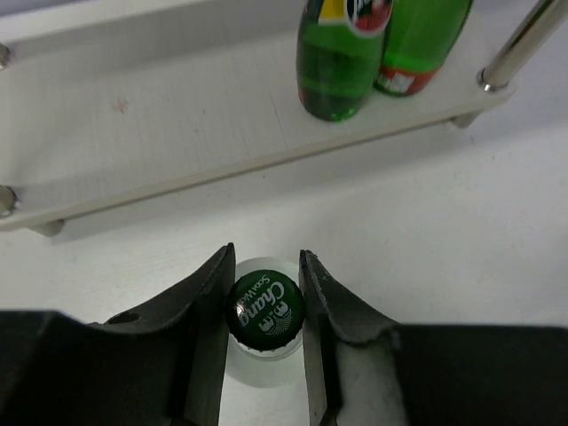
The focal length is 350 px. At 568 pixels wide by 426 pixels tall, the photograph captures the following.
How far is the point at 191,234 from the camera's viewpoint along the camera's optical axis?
1.157 feet

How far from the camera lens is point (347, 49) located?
0.763 feet

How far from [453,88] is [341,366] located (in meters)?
0.364

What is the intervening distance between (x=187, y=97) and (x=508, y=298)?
1.192ft

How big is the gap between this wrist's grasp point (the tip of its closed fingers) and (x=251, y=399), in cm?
7.6

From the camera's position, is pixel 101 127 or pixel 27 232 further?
pixel 27 232

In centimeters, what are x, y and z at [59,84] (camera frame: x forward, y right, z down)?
(33.1, -21.5, -12.6)

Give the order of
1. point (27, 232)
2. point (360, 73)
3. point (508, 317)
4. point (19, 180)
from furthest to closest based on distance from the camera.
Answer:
point (27, 232), point (508, 317), point (19, 180), point (360, 73)

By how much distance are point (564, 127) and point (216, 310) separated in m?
0.472

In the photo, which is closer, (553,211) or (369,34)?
(369,34)

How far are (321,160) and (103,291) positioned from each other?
0.258m

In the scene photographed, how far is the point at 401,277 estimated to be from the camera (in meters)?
0.339

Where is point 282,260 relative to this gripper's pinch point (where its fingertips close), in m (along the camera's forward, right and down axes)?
(0.195, 0.006, 0.027)

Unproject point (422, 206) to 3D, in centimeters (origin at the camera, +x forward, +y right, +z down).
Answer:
(36.1, 14.6, -0.9)

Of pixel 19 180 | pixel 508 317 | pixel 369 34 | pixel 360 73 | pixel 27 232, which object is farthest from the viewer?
pixel 27 232

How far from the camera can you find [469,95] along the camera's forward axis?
327mm

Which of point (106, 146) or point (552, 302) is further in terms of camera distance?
point (552, 302)

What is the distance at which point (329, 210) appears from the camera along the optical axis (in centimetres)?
36.0

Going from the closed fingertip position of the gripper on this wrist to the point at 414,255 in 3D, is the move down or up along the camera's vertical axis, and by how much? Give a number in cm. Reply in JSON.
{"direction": "down", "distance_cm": 2.2}

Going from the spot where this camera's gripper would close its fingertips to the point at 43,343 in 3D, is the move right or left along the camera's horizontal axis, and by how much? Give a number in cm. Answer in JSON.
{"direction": "left", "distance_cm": 1.7}

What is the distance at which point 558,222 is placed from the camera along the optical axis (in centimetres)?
35.6

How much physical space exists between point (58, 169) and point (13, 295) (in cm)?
13.7

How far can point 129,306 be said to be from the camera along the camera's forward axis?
1.085 feet

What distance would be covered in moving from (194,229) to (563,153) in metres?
0.409

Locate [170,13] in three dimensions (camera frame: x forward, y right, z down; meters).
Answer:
(0.359, -0.117, -0.210)

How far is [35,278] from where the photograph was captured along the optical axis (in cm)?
33.9

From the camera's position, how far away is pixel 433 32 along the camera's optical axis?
25.5 cm
